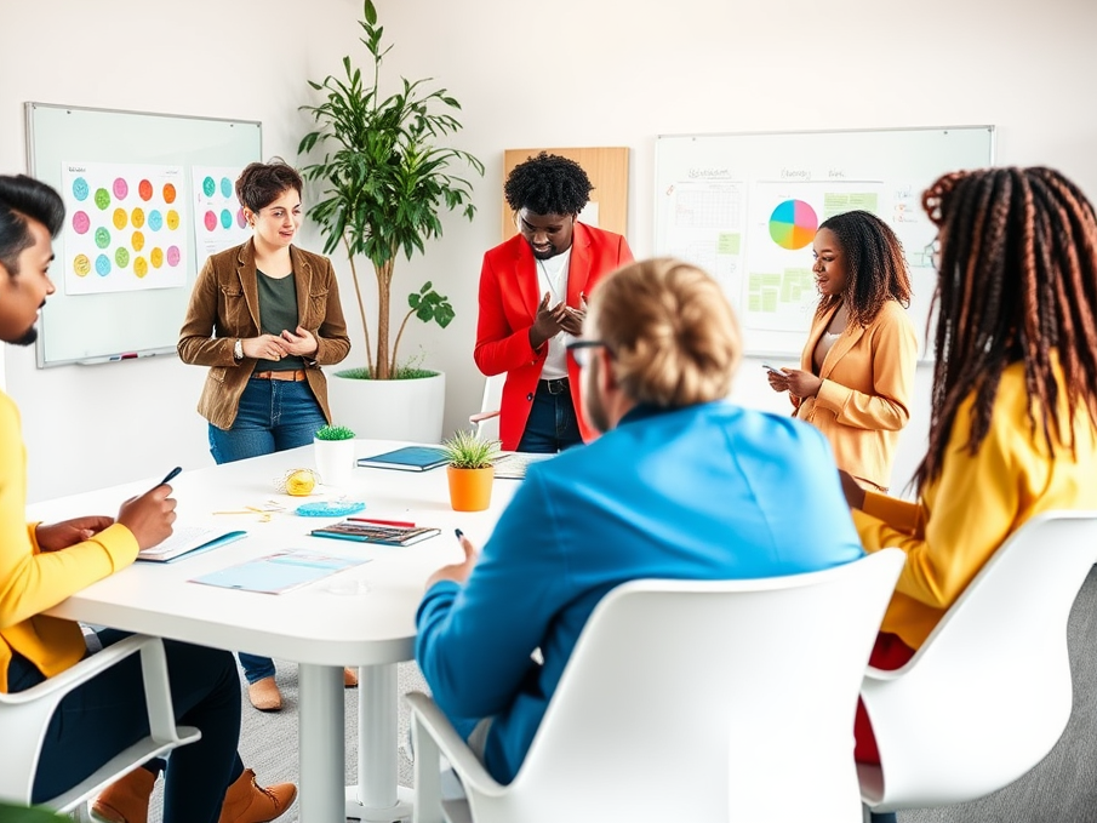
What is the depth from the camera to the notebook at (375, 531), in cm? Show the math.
Edge pixels: (311, 535), (440, 530)
Actual size parallel to the image plane: about 23.8 cm
Size in pixels = sqrt((440 - 311)^2 + (535 - 530)^2) = 129 px
Focal length: about 1200 px
Depth = focal length * actual size / size in pixels = 1200 * 23.8 / 129 = 221.4 cm
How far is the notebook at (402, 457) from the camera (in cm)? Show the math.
Edge pixels: (357, 460), (448, 459)
Actual size parallel to the image plane: about 22.1 cm
Size in pixels = sqrt((448 - 357)^2 + (460 - 459)^2) = 91 px
Depth = focal length * actual size / size in pixels = 1200 * 22.1 / 91 = 291.4 cm
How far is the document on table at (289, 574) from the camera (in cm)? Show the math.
Edge pixels: (189, 581), (366, 559)
Actual size parallel to the image plane: about 29.1 cm
Size in pixels = sqrt((366 - 189)^2 + (581 - 559)^2) = 178 px
Depth = focal length * actual size / size in pixels = 1200 * 29.1 / 178 = 196.2 cm
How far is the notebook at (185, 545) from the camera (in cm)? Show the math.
Edge pixels: (143, 561), (241, 529)
Actual size parallel to the image plane: about 18.4 cm
Size in pixels = sqrt((241 - 143)^2 + (561 - 529)^2) = 103 px
Depth = focal length * actual size / size in pixels = 1200 * 18.4 / 103 = 214.4 cm
